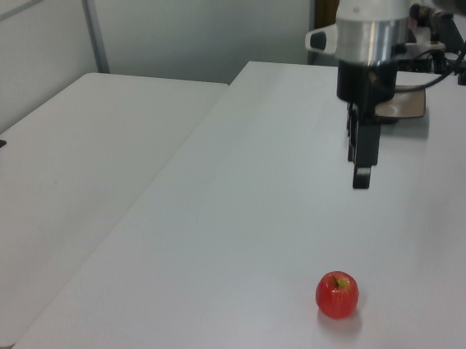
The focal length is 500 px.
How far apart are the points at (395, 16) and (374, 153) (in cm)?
16.4
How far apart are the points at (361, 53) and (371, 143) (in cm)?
11.1
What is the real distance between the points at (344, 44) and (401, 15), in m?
0.071
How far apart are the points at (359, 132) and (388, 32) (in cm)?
12.2
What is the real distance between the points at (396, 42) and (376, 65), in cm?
3.5
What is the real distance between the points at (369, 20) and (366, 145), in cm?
15.0
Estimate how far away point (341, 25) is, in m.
0.616
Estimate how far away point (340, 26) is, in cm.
61.8
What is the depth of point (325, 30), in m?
0.650
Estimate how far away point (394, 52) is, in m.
0.611
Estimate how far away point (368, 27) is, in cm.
59.3
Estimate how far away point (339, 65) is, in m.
0.661
